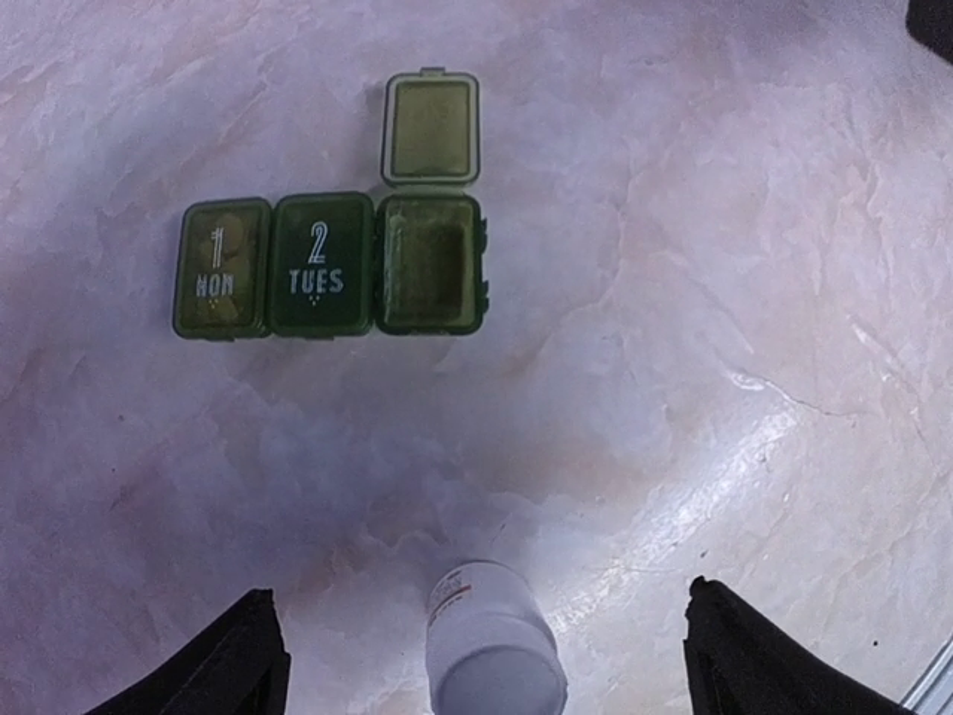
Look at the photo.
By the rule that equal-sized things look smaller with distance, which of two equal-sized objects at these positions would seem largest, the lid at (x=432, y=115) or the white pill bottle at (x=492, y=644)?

The white pill bottle.

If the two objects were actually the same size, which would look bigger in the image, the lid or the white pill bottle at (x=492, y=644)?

The white pill bottle.

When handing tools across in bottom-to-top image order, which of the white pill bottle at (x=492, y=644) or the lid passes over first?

The white pill bottle.

